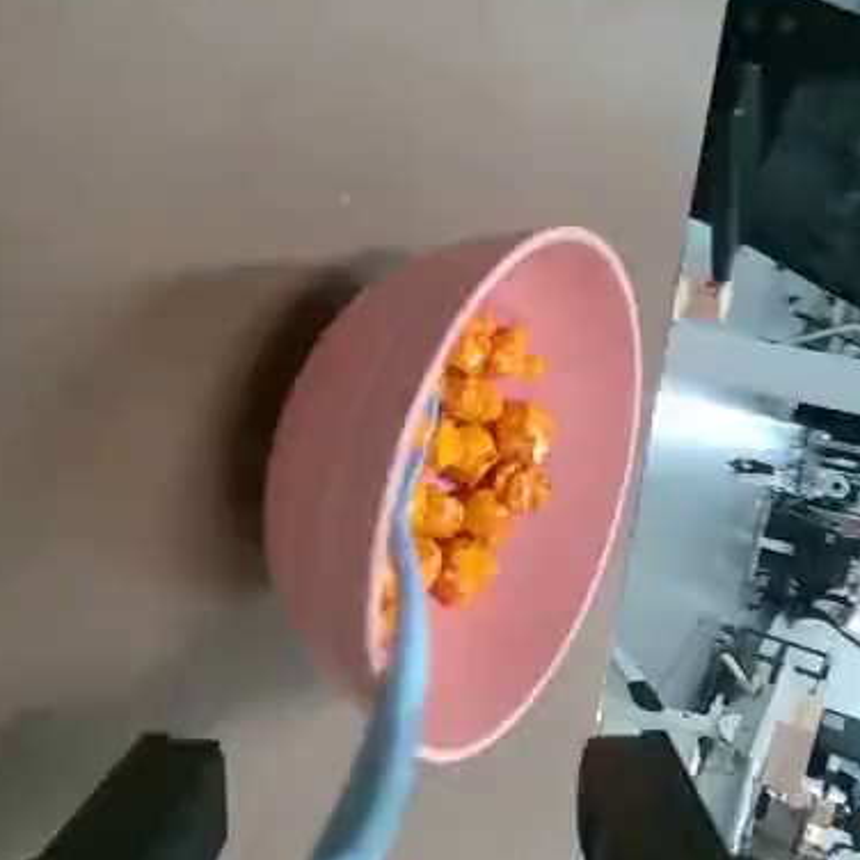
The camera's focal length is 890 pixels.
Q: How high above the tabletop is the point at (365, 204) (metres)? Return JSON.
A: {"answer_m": 0.000}
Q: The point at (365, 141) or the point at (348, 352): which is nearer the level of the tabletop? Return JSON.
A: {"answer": "point at (365, 141)"}
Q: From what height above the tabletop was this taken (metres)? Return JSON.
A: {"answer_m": 0.139}
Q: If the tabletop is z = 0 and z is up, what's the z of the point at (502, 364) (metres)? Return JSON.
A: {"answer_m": 0.029}
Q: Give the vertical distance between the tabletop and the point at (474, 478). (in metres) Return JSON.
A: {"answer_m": 0.022}
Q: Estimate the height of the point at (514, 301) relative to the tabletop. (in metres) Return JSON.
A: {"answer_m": 0.029}
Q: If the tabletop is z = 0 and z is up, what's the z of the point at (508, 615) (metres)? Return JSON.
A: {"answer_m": 0.041}
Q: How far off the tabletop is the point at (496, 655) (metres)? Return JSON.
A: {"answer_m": 0.045}
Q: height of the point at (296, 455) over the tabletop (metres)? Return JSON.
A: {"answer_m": 0.027}
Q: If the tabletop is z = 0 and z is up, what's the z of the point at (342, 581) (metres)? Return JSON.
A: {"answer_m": 0.047}
